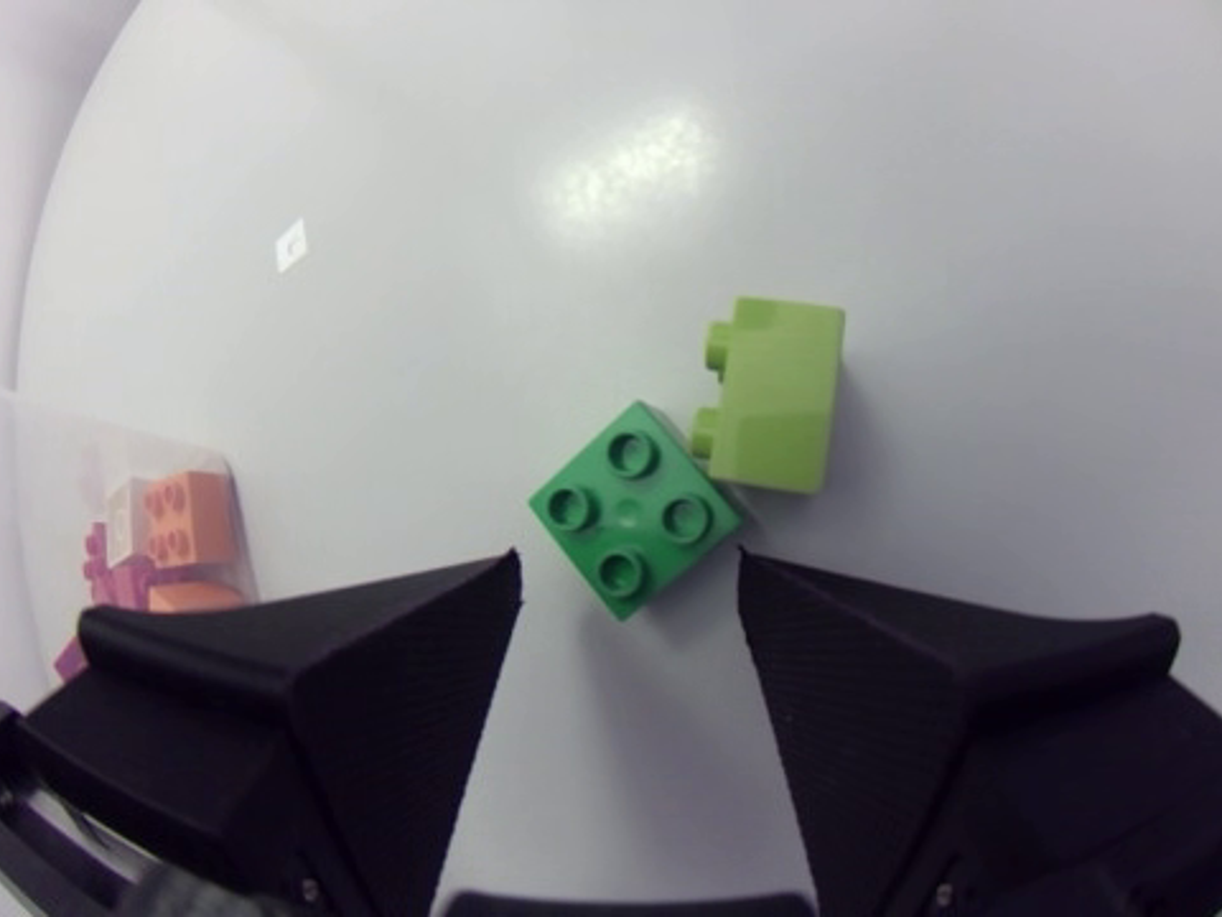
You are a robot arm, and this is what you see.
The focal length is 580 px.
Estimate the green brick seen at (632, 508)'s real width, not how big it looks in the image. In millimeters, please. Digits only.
29
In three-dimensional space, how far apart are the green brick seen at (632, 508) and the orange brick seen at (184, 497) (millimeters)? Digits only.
149
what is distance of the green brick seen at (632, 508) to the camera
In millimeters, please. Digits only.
105
